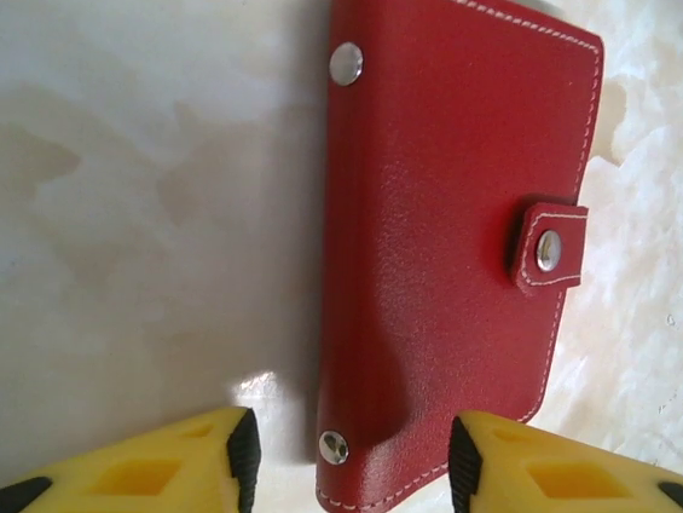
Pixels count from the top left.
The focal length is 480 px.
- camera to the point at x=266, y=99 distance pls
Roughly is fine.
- In camera coordinates, the point at x=266, y=99 has a depth of 0.09 m.
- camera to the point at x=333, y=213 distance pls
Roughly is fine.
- In camera coordinates, the point at x=333, y=213 has a depth of 0.09 m.
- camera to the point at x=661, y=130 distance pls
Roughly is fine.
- In camera coordinates, the point at x=661, y=130 has a depth of 0.17 m.
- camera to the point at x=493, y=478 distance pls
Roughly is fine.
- In camera coordinates, the point at x=493, y=478 has a depth of 0.07 m.
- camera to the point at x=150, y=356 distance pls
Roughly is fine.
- In camera coordinates, the point at x=150, y=356 has a depth of 0.08 m.
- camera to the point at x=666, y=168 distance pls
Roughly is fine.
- In camera coordinates, the point at x=666, y=168 has a depth of 0.18 m.
